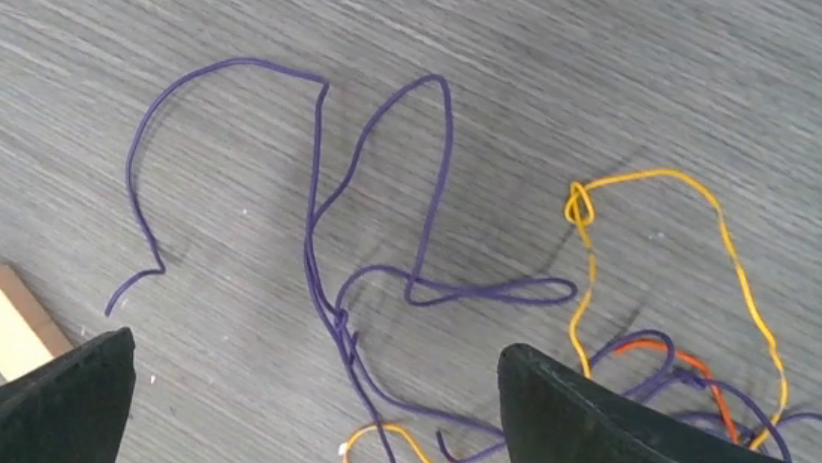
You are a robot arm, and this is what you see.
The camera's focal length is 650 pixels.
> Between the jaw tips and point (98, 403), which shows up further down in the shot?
point (98, 403)
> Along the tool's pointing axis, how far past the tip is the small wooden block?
67 mm
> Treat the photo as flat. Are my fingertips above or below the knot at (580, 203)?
below
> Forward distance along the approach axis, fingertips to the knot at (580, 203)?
72 mm
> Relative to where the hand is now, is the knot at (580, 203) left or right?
right
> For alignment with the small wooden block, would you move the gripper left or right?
left
